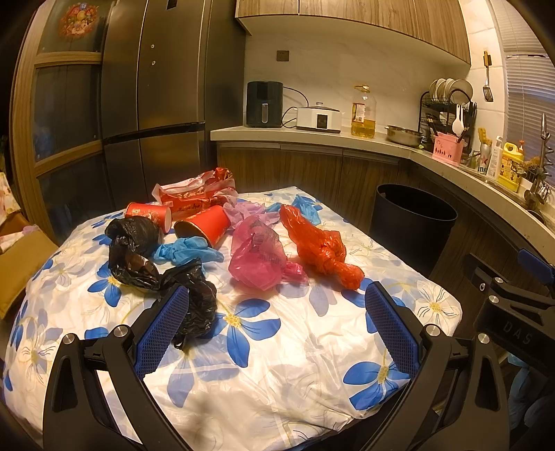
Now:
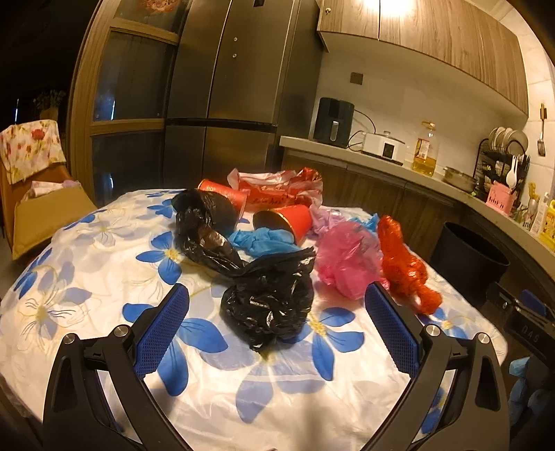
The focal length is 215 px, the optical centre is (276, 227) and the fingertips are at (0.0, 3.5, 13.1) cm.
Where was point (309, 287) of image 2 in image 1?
[201, 292]
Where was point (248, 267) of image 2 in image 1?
[160, 281]
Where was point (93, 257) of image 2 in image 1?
[58, 299]
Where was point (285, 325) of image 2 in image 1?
[189, 326]
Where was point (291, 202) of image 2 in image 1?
[207, 205]
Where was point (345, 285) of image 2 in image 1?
[246, 279]
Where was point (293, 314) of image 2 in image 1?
[193, 316]
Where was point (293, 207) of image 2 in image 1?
[207, 211]
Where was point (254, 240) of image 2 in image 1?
[174, 252]
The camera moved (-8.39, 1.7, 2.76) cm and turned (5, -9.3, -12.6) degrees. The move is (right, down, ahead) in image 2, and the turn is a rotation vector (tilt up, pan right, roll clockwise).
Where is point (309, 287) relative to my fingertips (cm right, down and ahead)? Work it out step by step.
Same point in image 1: (201, 292)
Lens distortion: too large to triangulate
Depth by eye: about 17.9 cm
Right of the camera: about 2.9 cm
Down from the camera: about 5.2 cm
Offset = (right, down, depth) - fingertips = (2.9, 5.2, 17.9) - (0.0, 3.5, 13.1) = (2.9, 1.7, 4.8) cm
Between the fingers? no
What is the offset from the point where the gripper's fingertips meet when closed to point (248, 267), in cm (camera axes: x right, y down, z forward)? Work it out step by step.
Same point in image 1: (160, 281)
Lens distortion: too large to triangulate
Depth by eye: about 20.3 cm
Right of the camera = (x - centre x) * depth / focal length = (248 - 276) * 20.3 / 215 = -2.6 cm
Down from the camera = (y - centre y) * depth / focal length = (267 - 227) * 20.3 / 215 = 3.8 cm
Offset = (right, down, depth) - fingertips = (-2.6, 3.8, 20.3) - (0.0, 3.5, 13.1) = (-2.6, 0.3, 7.2) cm
Between the fingers? no
